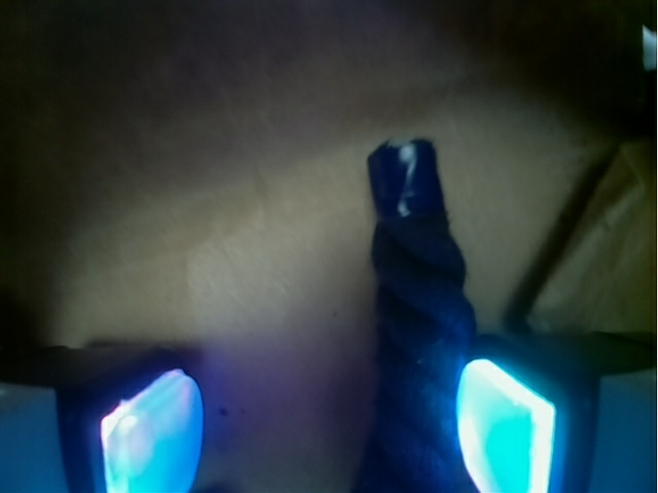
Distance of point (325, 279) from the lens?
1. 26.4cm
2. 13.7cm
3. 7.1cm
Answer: 3. 7.1cm
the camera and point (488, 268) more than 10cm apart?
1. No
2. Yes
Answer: 1. No
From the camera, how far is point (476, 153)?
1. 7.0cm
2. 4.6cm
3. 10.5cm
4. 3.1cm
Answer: 1. 7.0cm
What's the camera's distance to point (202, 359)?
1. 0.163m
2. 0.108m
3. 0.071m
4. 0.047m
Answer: 3. 0.071m
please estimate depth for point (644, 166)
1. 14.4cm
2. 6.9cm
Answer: 2. 6.9cm
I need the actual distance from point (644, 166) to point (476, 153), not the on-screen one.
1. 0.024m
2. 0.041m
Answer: 2. 0.041m
